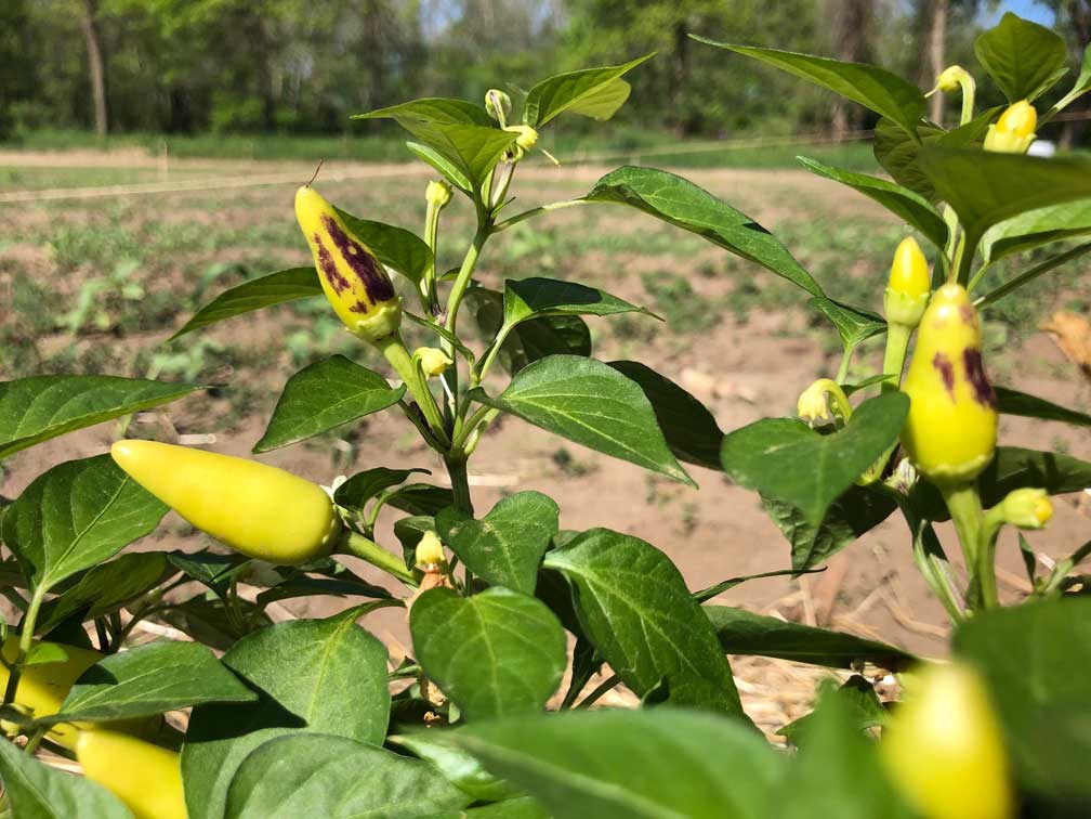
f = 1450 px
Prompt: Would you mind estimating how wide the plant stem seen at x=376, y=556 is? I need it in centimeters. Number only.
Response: 0.5

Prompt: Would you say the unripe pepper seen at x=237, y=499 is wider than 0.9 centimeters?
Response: yes

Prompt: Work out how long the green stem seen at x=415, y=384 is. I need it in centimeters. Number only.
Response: 3.4

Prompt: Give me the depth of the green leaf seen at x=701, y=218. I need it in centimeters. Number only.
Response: 38.9

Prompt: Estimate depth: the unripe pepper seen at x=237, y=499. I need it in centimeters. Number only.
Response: 35.3

